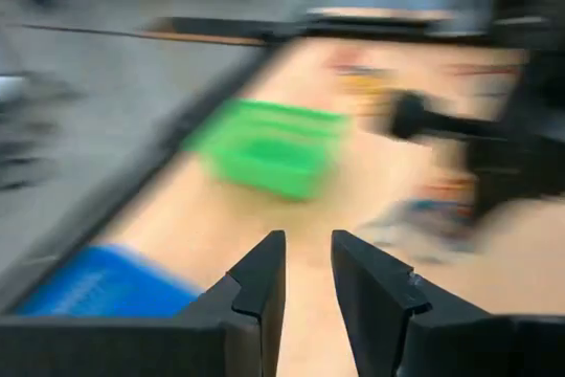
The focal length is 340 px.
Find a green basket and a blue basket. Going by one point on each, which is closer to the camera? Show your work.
Green basket: at (267, 141), depth ~ 46.7 cm
Blue basket: at (107, 284), depth ~ 31.9 cm
Compare the depths: 31.9 < 46.7
Closer: blue basket
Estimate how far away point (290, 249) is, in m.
0.347
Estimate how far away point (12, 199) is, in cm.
177.2
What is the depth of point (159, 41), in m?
3.135
